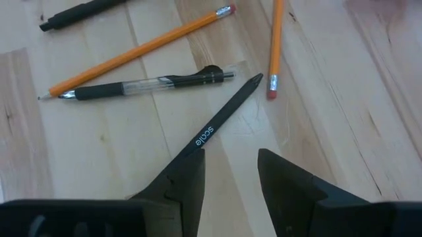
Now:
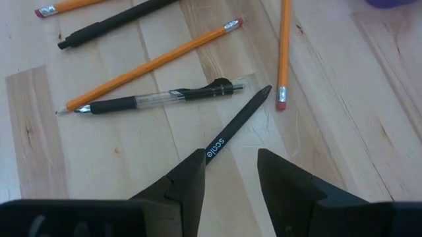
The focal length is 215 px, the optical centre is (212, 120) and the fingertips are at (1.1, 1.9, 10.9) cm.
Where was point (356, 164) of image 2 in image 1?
[344, 154]
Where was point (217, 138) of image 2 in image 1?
[206, 126]
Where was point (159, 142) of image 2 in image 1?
[147, 130]
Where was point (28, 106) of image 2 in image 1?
[8, 91]
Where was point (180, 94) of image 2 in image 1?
[170, 81]
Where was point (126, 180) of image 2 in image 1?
[114, 169]
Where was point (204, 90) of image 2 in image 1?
[193, 77]
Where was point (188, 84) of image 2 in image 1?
[177, 71]
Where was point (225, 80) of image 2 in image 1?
[216, 67]
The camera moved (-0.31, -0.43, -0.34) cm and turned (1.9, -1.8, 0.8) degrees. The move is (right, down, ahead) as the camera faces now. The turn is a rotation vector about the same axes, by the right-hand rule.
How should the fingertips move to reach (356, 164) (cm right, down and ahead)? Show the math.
Match in image 1: (344, 154)
Lens distortion: small
Corrected for the turn = (344, 154) rotated by (-1.9, 1.8, -0.8) degrees = (355, 160)
Parallax in y = 160 − 164 = -4 px, too small to triangulate
Depth ≈ 17.5 cm
Right of the camera ≈ 11.9 cm
Down from the camera ≈ 3.7 cm
Offset = (right, down, depth) − fingertips = (11.9, 3.7, 17.5) − (1.1, 1.9, 10.9) = (10.8, 1.8, 6.6) cm
Between the fingers? no
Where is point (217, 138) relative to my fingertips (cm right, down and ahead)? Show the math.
Match in image 1: (206, 126)
Lens distortion: small
Corrected for the turn = (206, 126) rotated by (-1.9, 1.8, -0.8) degrees = (213, 133)
Parallax in y = 133 − 138 = -5 px, too small to triangulate
Depth ≈ 17.4 cm
Right of the camera = (x − centre x) × depth / focal length = (217 − 212) × 17.4 / 215 = 0.4 cm
Down from the camera = (y − centre y) × depth / focal length = (138 − 120) × 17.4 / 215 = 1.5 cm
Offset = (right, down, depth) − fingertips = (0.4, 1.5, 17.4) − (1.1, 1.9, 10.9) = (-0.7, -0.4, 6.5) cm
Between the fingers? no
